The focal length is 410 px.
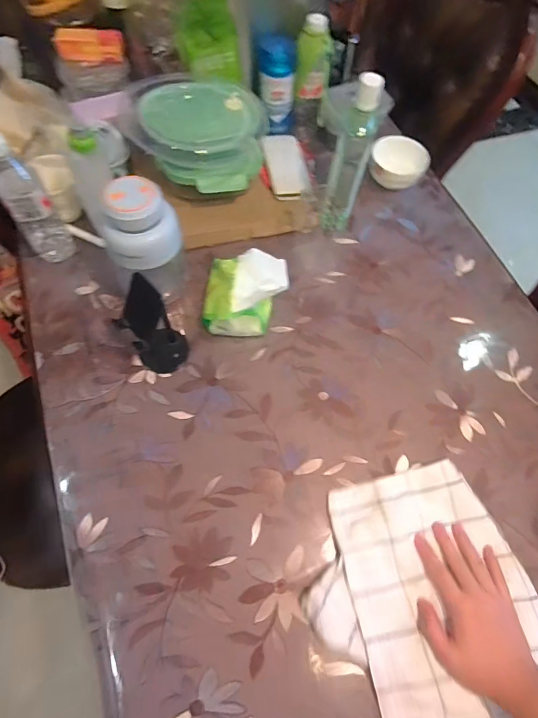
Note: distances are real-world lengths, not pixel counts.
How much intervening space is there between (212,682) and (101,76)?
1.00 metres

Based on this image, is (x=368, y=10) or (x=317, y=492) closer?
(x=317, y=492)

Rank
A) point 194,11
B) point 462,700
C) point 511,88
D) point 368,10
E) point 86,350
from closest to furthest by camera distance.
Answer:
point 462,700, point 86,350, point 194,11, point 511,88, point 368,10

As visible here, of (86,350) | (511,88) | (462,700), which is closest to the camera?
(462,700)

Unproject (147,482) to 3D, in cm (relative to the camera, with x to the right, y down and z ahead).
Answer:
(-17.4, 17.7, 58.7)

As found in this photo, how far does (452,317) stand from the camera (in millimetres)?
743

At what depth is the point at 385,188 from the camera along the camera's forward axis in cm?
86.4

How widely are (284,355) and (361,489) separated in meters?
0.24

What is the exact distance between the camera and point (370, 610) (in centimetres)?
51.6

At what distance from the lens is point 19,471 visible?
0.93m

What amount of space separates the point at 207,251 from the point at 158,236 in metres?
0.20

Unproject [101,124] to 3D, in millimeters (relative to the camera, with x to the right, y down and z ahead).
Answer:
(-297, -415, 728)

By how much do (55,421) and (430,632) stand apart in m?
0.58

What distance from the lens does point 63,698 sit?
134.5 centimetres

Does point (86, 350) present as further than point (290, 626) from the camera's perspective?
Yes

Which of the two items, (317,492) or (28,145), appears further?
(28,145)

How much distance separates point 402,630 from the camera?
1.670ft

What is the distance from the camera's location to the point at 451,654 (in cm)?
47.5

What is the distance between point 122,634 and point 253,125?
0.79 meters

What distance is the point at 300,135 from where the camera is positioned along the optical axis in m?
0.92

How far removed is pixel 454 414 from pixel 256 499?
0.33 meters

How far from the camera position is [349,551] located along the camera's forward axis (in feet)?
1.78

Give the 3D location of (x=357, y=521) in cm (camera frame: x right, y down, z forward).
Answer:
(12.0, 22.0, 55.9)
